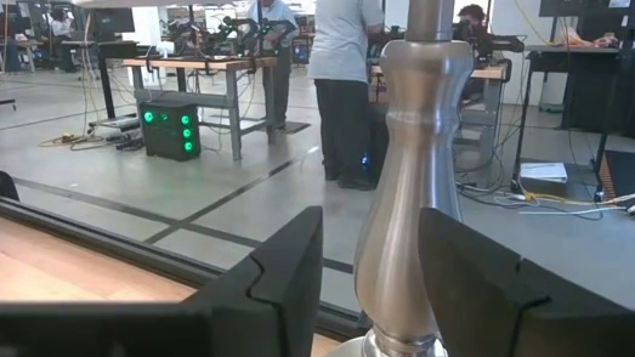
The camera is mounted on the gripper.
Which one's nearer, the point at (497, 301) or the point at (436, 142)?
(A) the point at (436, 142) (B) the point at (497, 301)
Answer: B
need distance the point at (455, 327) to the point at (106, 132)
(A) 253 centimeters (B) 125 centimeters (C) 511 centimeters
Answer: C
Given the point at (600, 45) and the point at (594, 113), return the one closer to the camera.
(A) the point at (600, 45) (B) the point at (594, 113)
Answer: A
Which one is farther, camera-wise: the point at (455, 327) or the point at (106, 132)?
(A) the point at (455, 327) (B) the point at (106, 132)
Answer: B
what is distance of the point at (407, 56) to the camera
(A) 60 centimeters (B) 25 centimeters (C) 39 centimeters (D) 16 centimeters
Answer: D
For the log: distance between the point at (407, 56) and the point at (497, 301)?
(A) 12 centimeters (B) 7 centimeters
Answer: A
